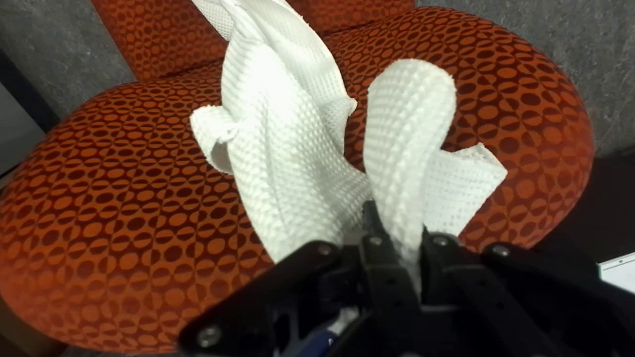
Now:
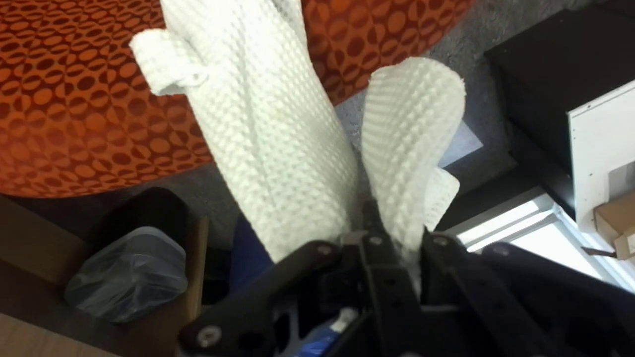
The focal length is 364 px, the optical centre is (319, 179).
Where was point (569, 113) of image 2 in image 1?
[597, 265]
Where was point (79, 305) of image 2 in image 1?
out of view
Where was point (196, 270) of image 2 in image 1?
out of view
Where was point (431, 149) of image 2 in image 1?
moved
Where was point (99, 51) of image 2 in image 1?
[189, 218]
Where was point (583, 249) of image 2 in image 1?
out of view
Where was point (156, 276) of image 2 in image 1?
out of view
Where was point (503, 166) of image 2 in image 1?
hidden
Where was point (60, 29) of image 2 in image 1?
[153, 183]
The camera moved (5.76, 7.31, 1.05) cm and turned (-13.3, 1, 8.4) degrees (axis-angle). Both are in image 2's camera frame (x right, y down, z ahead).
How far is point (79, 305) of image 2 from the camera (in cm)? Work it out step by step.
Match in image 1: out of view, so can't triangulate
Depth by eye ≈ 123.7 cm
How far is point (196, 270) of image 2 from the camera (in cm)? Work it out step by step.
Match in image 1: out of view, so can't triangulate
Depth by eye ≈ 135.6 cm
